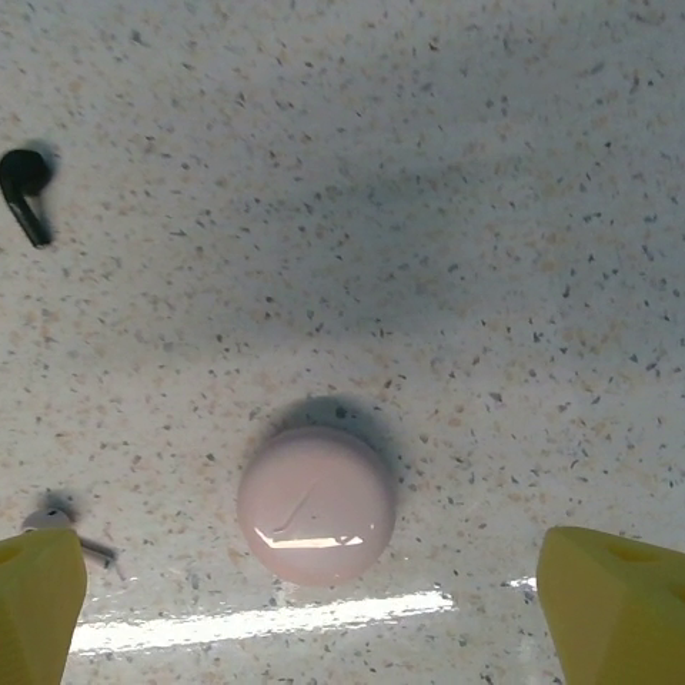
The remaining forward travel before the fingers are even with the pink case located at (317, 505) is 6.3 centimeters.
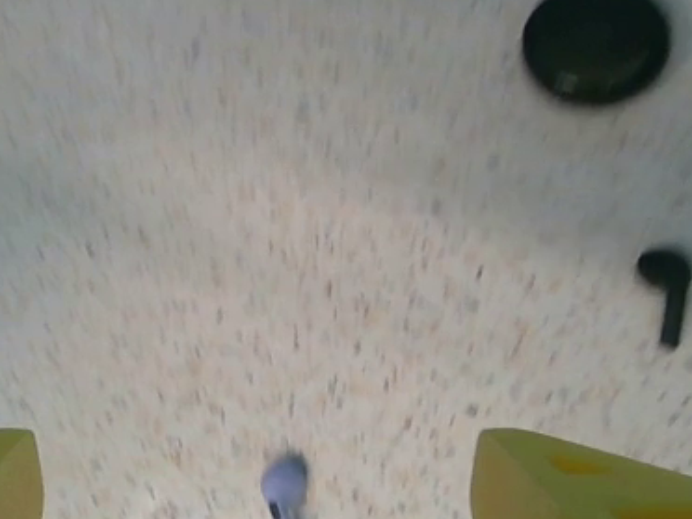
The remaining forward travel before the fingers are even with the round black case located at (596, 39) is 18.2 centimeters.
